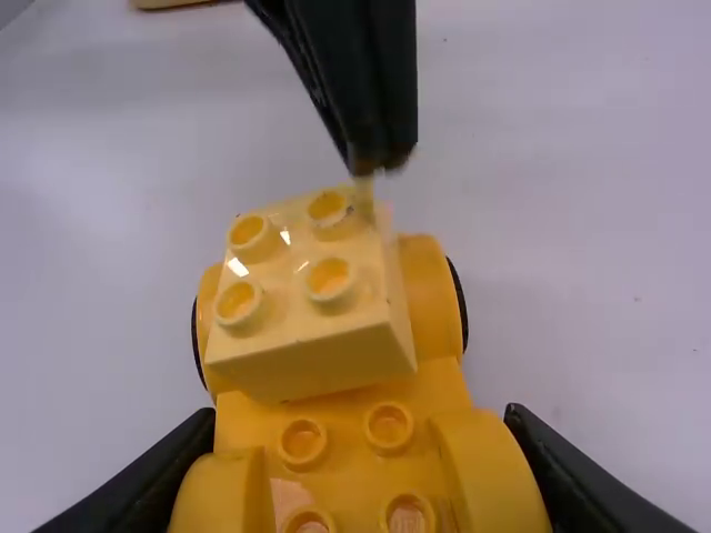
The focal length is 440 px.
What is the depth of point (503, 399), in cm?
10.6
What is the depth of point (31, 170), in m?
0.198
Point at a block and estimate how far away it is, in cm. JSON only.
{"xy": [312, 322], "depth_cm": 7.2}
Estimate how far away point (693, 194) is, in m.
0.144
